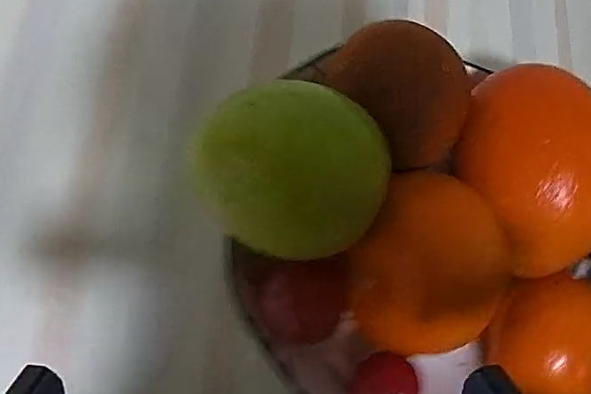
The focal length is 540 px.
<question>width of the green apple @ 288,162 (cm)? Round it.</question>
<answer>6</answer>
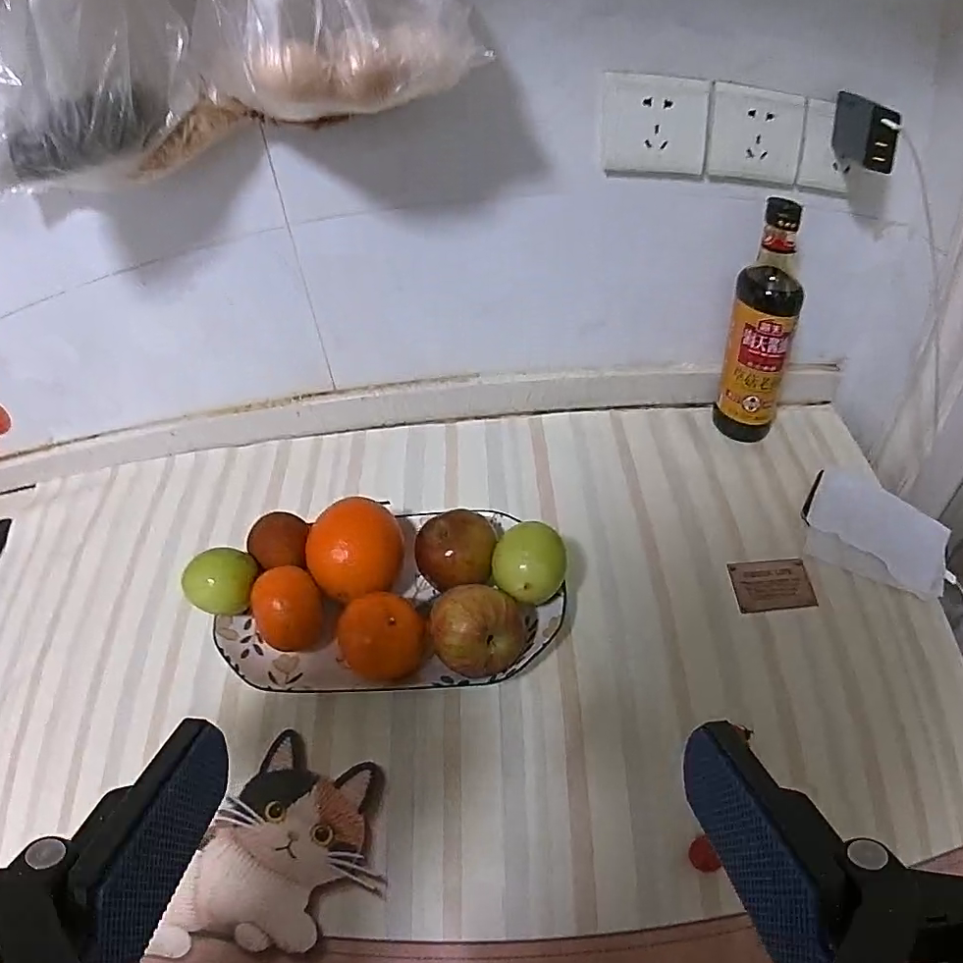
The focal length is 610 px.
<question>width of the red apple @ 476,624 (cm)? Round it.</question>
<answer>6</answer>
